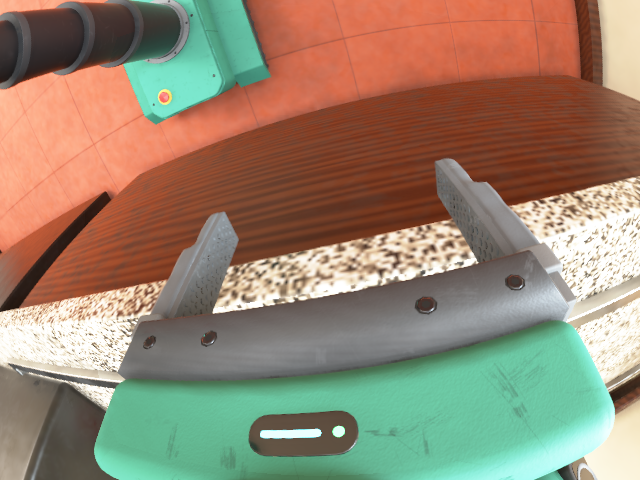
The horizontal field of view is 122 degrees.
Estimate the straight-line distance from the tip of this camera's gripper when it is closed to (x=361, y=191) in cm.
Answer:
27.9

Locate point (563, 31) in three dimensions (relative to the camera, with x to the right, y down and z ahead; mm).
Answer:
(972, -832, 703)

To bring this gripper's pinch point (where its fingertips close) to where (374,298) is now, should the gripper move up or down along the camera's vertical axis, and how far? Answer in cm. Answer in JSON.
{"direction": "down", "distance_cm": 3.2}

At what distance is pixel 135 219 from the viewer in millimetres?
637

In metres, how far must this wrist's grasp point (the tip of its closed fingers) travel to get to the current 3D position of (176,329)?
0.101

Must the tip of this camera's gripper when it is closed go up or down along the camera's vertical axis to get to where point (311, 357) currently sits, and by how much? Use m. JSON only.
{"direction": "down", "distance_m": 0.043}

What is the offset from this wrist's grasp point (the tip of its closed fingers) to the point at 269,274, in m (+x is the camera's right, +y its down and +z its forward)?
(-0.044, 0.047, 0.080)

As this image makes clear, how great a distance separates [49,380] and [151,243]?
15.22 inches

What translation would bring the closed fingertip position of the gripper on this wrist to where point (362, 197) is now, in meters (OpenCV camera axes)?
(0.053, -0.039, 0.255)

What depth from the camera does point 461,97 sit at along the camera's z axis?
0.710 meters

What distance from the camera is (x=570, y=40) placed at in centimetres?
71.8

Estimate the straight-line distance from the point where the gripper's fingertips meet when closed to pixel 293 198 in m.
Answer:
0.317

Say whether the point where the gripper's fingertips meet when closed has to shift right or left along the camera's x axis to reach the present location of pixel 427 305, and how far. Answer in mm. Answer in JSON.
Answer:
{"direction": "right", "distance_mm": 17}

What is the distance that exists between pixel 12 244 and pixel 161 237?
220.8cm

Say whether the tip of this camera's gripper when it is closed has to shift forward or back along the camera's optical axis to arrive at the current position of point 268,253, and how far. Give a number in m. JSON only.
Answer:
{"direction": "forward", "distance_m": 0.211}

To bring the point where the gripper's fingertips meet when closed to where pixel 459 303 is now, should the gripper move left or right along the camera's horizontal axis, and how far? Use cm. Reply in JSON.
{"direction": "right", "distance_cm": 2.3}

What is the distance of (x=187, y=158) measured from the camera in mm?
980

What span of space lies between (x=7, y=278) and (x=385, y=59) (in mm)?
1715

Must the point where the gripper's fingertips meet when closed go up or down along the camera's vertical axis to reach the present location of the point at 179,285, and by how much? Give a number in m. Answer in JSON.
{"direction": "down", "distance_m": 0.038}

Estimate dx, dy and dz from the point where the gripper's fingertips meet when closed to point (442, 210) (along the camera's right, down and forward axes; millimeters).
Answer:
(140, -15, 182)
